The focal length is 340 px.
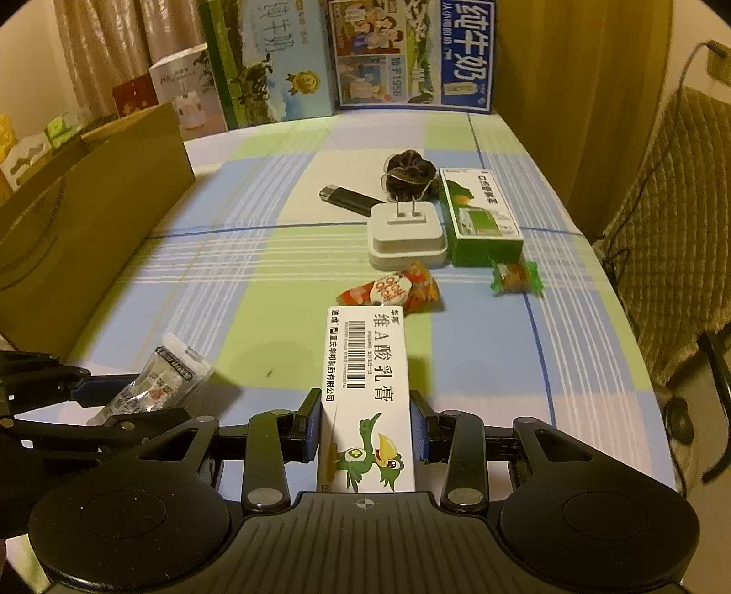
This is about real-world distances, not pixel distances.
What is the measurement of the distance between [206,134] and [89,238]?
406 millimetres

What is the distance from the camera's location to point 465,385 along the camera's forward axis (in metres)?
0.201

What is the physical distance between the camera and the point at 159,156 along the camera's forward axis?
0.332 metres

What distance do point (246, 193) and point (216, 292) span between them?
165mm

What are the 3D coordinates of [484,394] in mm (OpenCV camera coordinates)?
(72, 48, 196)

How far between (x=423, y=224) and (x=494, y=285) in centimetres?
7.5

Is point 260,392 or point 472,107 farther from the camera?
point 472,107

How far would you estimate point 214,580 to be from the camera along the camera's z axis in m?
0.035

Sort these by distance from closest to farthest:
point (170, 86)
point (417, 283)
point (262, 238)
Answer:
point (417, 283)
point (262, 238)
point (170, 86)

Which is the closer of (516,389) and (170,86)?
(516,389)

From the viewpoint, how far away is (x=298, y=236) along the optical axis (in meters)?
0.310

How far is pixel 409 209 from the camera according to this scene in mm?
278

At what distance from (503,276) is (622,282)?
0.657 m

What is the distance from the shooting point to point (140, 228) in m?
0.328

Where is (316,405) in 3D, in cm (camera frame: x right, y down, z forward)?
(-1.8, 3.3, 12.2)

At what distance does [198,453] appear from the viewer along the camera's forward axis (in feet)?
0.226

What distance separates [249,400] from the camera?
0.205 metres

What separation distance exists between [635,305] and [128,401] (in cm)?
88.0

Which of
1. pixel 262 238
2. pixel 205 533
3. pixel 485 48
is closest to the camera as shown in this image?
pixel 205 533

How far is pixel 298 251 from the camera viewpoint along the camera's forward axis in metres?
0.296

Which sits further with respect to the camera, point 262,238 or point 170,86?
point 170,86

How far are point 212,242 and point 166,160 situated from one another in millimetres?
157

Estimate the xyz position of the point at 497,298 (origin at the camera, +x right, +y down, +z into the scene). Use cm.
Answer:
(10.0, -1.4, 24.5)
